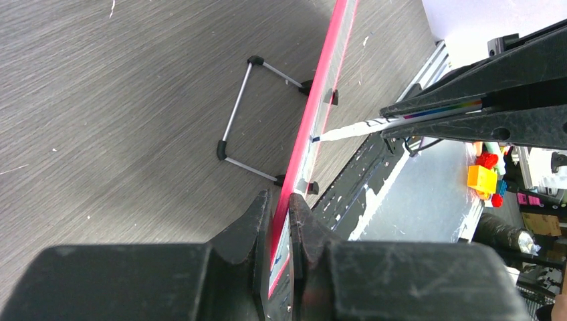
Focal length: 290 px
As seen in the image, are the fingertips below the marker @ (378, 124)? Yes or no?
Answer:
Yes
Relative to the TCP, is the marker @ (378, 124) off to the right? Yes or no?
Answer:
Yes
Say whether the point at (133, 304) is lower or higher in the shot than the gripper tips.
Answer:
Lower
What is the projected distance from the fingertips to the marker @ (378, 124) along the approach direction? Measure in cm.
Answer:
7.9 cm
